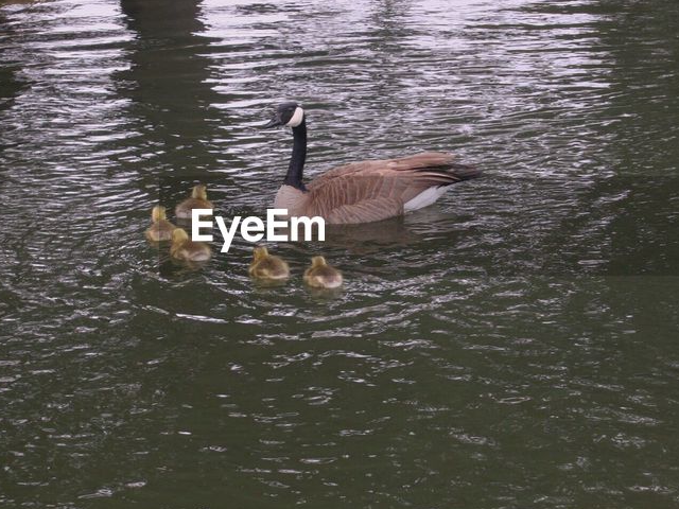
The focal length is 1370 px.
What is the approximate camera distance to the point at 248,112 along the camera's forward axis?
13545mm

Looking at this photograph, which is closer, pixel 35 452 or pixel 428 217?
pixel 35 452

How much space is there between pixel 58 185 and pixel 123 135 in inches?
60.1

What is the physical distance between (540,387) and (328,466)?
141cm

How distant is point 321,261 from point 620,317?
2.03 metres

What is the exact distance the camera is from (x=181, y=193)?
1132cm

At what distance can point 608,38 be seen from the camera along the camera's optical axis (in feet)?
50.0

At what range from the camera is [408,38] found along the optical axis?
15.9m

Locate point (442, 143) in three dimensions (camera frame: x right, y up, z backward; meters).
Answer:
(0.91, 0.98, -12.05)

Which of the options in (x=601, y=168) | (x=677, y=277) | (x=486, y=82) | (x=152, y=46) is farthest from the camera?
(x=152, y=46)

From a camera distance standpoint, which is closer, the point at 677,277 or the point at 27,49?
the point at 677,277

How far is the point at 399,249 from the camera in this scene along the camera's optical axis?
10097 millimetres

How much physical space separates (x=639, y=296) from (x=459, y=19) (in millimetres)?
8361

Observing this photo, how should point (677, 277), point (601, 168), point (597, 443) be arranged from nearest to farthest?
point (597, 443) → point (677, 277) → point (601, 168)

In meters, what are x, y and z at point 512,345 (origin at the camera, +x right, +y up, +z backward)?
(1.06, -0.55, -8.38)

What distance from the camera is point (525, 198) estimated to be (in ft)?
35.1

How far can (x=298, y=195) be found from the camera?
1044 centimetres

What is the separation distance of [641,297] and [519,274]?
881 mm

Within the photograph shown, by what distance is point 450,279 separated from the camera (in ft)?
30.8

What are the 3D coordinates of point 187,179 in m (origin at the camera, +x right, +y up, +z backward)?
(-1.30, 0.64, -11.75)

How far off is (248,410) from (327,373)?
59 centimetres

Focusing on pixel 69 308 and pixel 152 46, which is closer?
pixel 69 308

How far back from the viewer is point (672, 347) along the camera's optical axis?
825 cm
